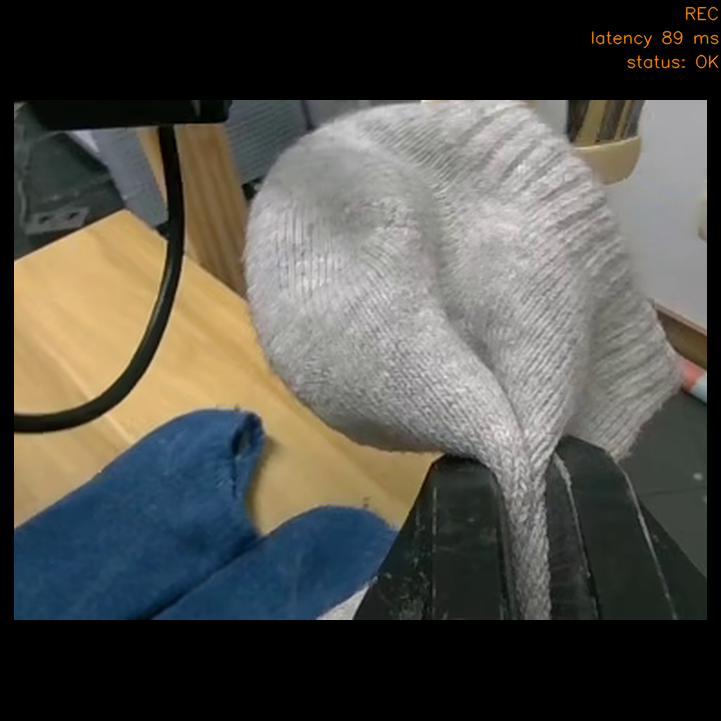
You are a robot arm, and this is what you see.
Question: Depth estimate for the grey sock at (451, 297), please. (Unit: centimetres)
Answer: Approximately 10.4 cm.

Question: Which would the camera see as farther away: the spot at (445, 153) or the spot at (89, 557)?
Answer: It's the spot at (89, 557).

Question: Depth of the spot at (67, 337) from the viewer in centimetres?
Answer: That's 43.3 cm.

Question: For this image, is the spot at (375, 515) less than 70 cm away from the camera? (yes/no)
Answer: Yes.

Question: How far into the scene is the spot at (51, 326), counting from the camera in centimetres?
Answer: Roughly 44.4 cm.

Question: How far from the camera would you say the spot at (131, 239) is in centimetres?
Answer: The depth is 50.0 cm.

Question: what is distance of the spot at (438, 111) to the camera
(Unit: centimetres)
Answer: Estimated at 11.8 cm.

